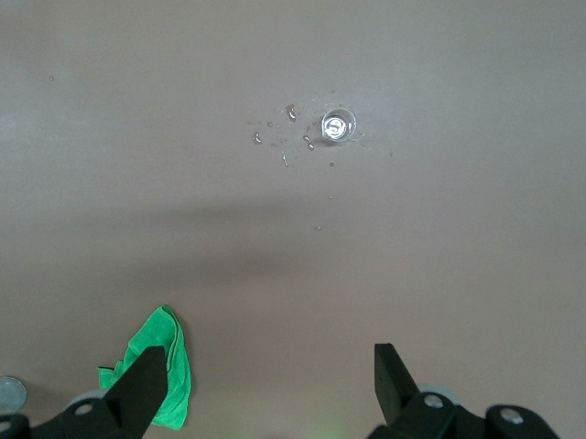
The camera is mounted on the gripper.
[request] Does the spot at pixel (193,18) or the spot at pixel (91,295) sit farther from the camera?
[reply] The spot at pixel (91,295)
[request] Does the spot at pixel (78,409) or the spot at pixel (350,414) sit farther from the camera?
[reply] The spot at pixel (350,414)
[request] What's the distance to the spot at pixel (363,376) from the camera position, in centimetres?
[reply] 66.8cm
